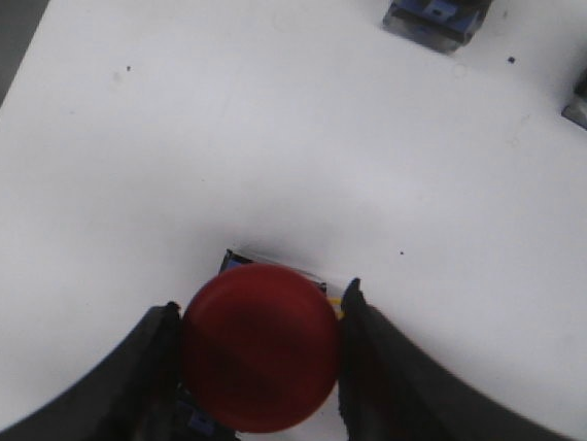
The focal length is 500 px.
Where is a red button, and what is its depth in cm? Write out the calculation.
Location: (261, 339)
Edge pixels: (261, 264), (261, 432)
Size in pixels = 432 - 264 = 168 px
True size: about 3.8 cm
Distance = focal length * true size / size in pixels = 500 * 3.8 / 168 = 11.3 cm
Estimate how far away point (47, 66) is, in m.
0.192
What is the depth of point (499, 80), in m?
0.186
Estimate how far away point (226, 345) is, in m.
0.116
